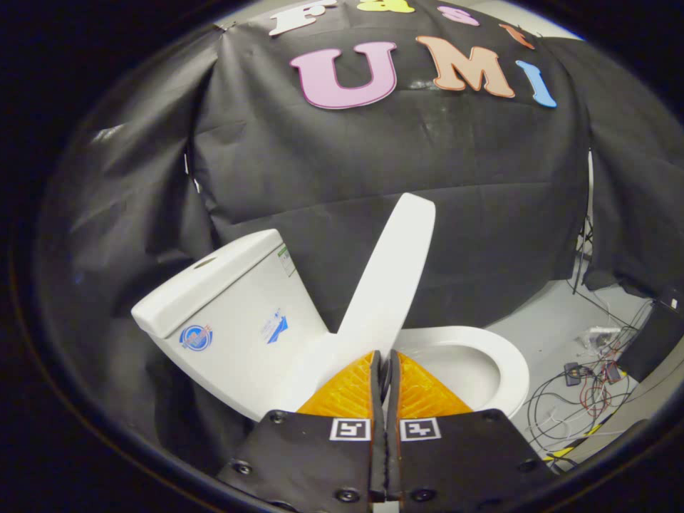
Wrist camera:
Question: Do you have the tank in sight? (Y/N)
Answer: Y

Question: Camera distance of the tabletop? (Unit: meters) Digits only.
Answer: not in view

